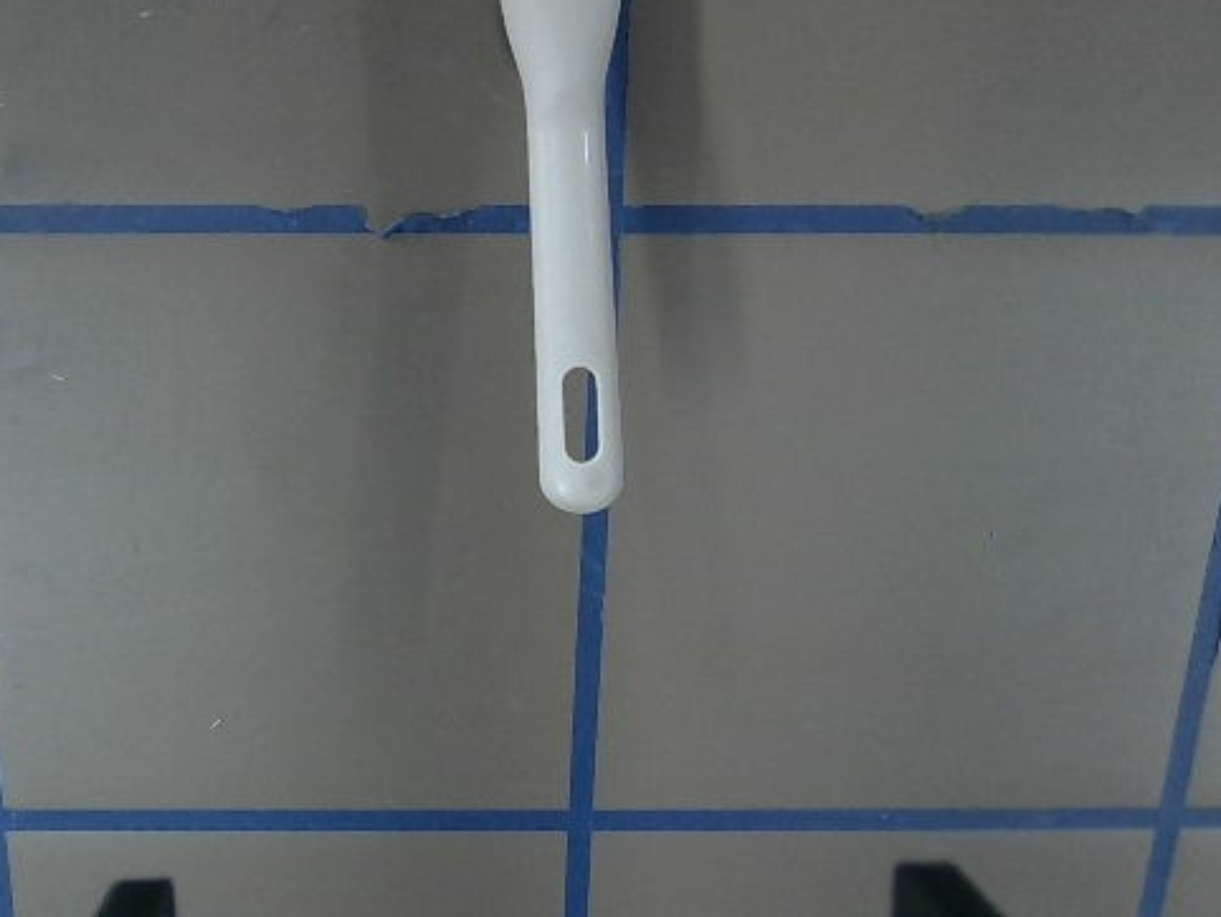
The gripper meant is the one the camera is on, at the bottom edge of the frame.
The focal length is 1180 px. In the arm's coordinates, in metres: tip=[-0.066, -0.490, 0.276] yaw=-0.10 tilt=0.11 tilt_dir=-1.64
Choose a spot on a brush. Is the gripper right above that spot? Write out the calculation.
Brush: at (563, 191)
Spot straight below the gripper: (473, 466)
Offset right in the picture: about 0.025 m
Offset up in the picture: about 0.098 m
Picture right, in the arm's axes = (cos(yaw), sin(yaw)) = (cos(-0.10), sin(-0.10)) = (0.995, -0.100)
Picture up, in the arm's axes = (-sin(yaw), cos(yaw)) = (0.100, 0.995)
Move = offset right * picture right + offset up * picture up = 0.025 * (0.995, -0.100) + 0.098 * (0.100, 0.995) = (0.035, 0.095) m
New position = tip + move = (-0.066, -0.490) + (0.035, 0.095) = (-0.031, -0.395) m
Distance to move = sqrt(0.035^2 + 0.095^2) = 0.101 m
Lined up (within 0.02 m)? 0.101 >= 0.02, so no
